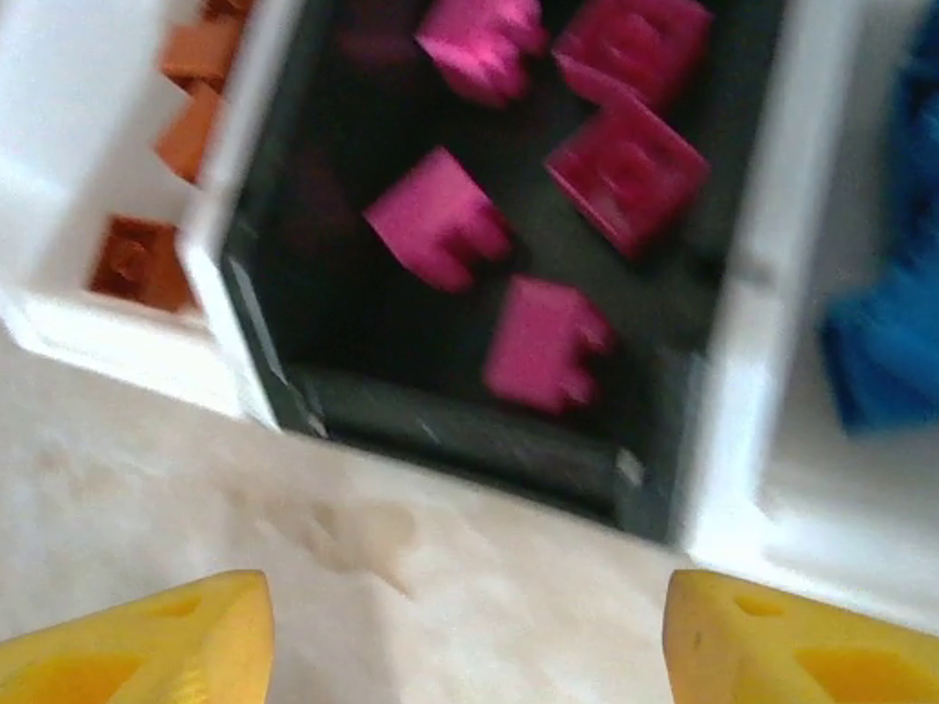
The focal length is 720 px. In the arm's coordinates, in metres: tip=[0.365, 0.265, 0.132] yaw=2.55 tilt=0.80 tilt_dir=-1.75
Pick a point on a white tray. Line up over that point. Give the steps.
White tray: pixel (901, 530)
Where the gripper would land: (626, 566)
Offset right in the picture ≈ 0.063 m
Offset up in the picture ≈ 0.010 m
Picture right, in the arm's axes = (cos(yaw), sin(yaw)) = (cos(2.55), sin(2.55)) = (-0.830, 0.558)
Picture up, in the arm's axes = (-sin(yaw), cos(yaw)) = (-0.558, -0.830)
Move = offset right * picture right + offset up * picture up = 0.063 * (-0.830, 0.558) + 0.010 * (-0.558, -0.830) = (-0.058, 0.027) m
New position = tip + move = (0.365, 0.265) + (-0.058, 0.027) = (0.307, 0.292) m
Distance to move = sqrt((-0.058)^2 + 0.027^2) = 0.064 m
Lined up before the move (within 0.02 m)? 0.064 >= 0.02, so no
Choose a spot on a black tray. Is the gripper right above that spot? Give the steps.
Black tray: pixel (428, 412)
Where the gripper would land: (626, 566)
Offset right in the picture ≈ -0.040 m
Offset up in the picture ≈ 0.040 m
Picture right, in the arm's axes = (cos(yaw), sin(yaw)) = (cos(2.55), sin(2.55)) = (-0.830, 0.558)
Picture up, in the arm's axes = (-sin(yaw), cos(yaw)) = (-0.558, -0.830)
Move = offset right * picture right + offset up * picture up = -0.040 * (-0.830, 0.558) + 0.040 * (-0.558, -0.830) = (0.011, -0.056) m
New position = tip + move = (0.365, 0.265) + (0.011, -0.056) = (0.376, 0.209) m
Distance to move = sqrt(0.011^2 + (-0.056)^2) = 0.057 m
Lined up (within 0.02 m)? 0.057 >= 0.02, so no
